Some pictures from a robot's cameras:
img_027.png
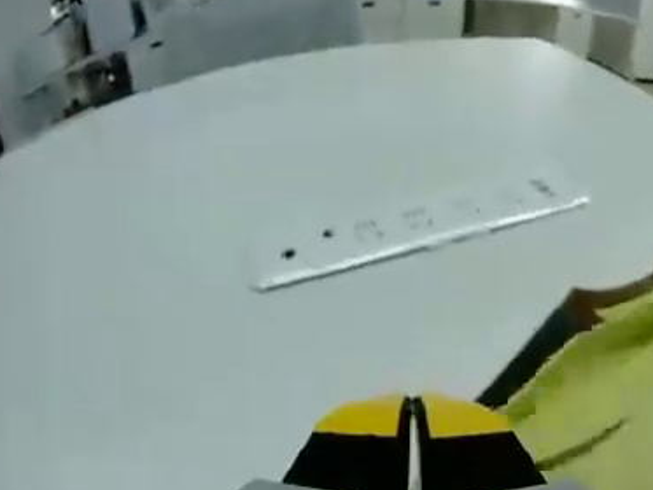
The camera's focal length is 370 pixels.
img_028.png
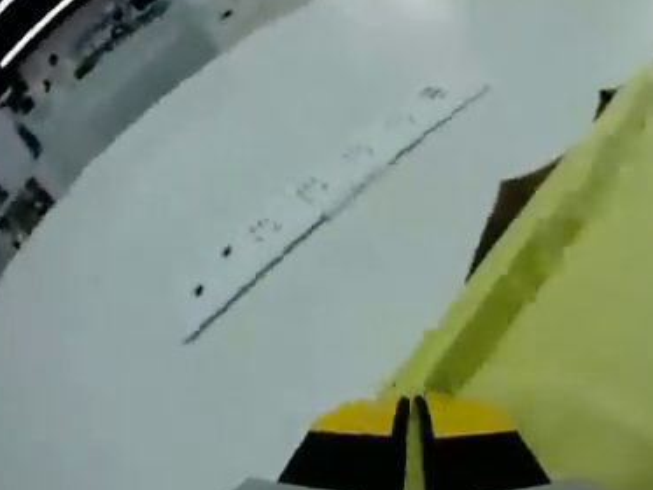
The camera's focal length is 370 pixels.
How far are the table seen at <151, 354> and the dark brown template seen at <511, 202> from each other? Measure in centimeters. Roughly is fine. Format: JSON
{"result_cm": 25}

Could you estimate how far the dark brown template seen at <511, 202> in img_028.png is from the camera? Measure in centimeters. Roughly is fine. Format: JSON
{"result_cm": 18}

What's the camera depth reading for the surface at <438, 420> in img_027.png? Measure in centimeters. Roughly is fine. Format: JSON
{"result_cm": 9}

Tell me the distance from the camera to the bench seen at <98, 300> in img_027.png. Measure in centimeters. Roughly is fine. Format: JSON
{"result_cm": 27}

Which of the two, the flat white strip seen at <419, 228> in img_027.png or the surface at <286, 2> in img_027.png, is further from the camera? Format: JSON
{"result": "surface at <286, 2> in img_027.png"}

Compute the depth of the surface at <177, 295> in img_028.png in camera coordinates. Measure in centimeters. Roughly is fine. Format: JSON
{"result_cm": 26}

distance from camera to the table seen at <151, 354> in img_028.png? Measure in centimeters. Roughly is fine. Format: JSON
{"result_cm": 23}

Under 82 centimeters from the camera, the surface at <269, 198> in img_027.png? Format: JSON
{"result": true}

